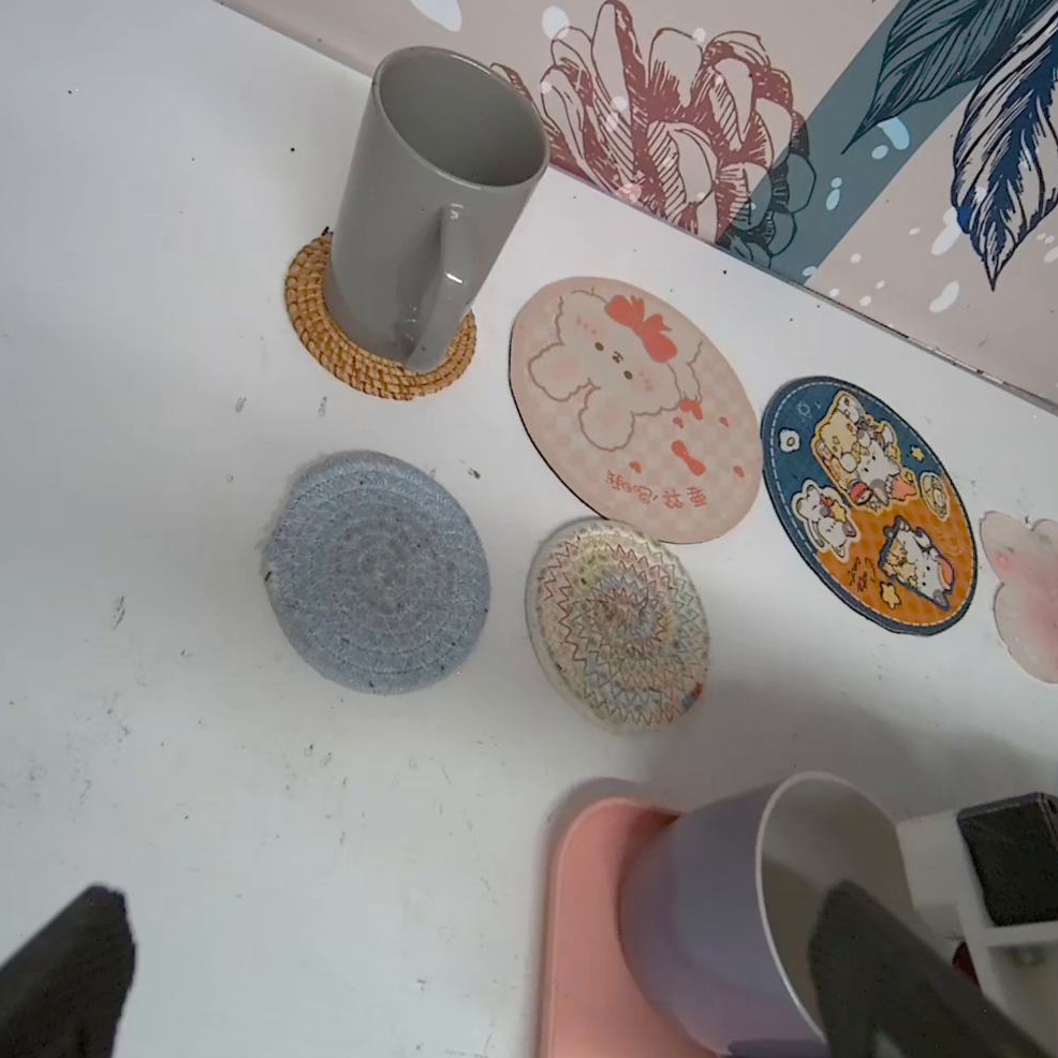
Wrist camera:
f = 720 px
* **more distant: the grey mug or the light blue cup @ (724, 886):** grey mug
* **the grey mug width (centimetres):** 7.3
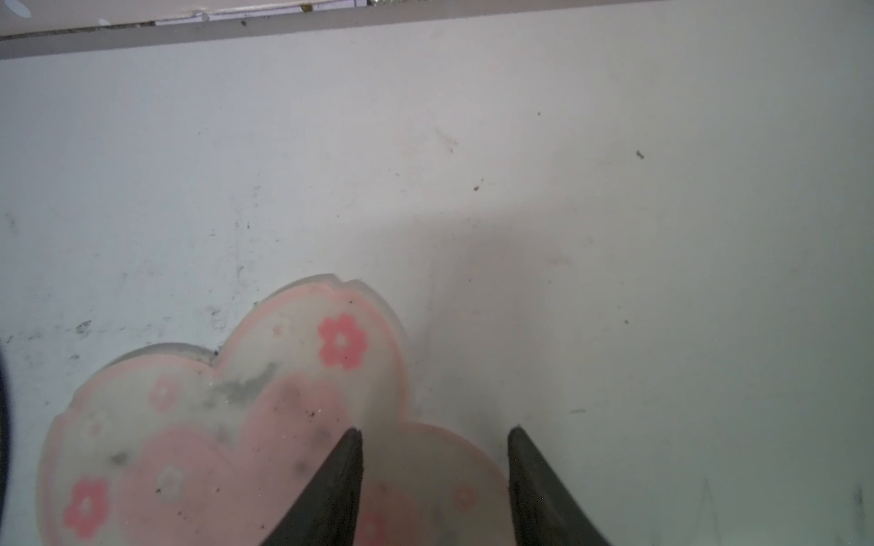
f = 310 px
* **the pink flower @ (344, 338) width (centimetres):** 1.5
